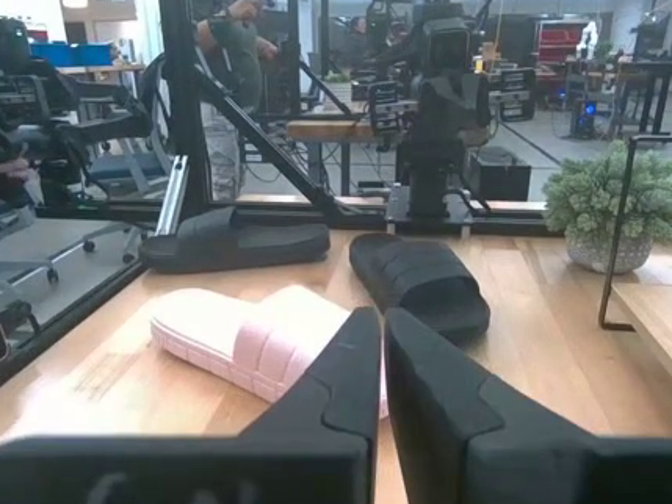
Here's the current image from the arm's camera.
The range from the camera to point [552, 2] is 3.85 m.
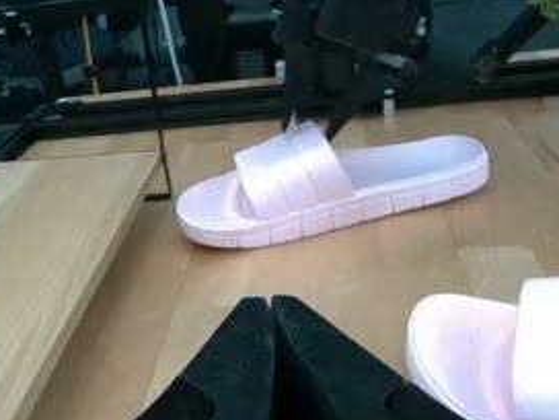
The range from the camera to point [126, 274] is 0.50 m.
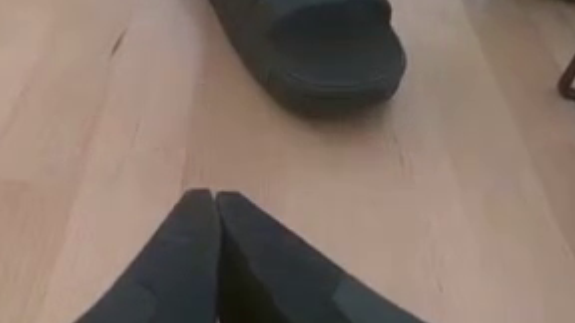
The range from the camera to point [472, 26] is 0.49 m.
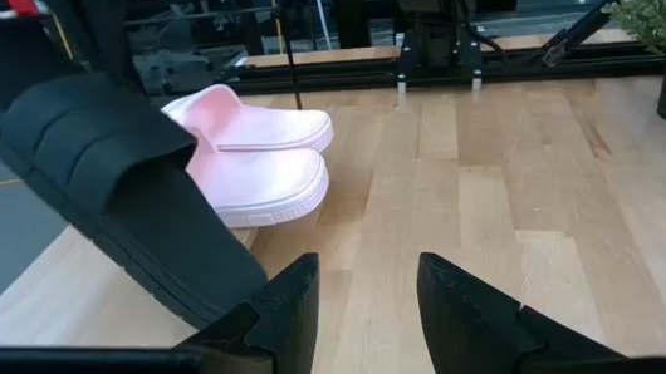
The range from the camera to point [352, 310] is 0.34 m.
